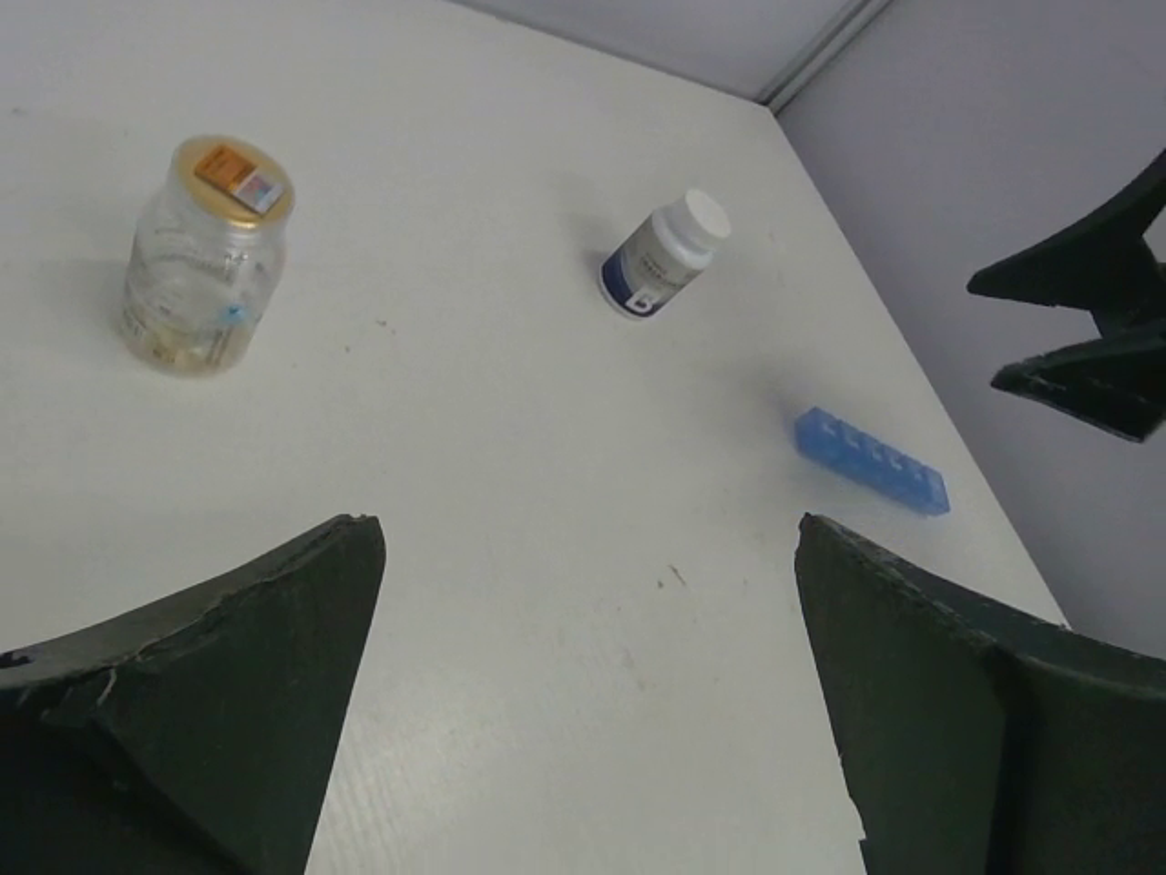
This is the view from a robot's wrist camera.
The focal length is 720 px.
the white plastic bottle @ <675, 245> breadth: 4.8 centimetres
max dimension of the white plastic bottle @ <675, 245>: 9.4 centimetres
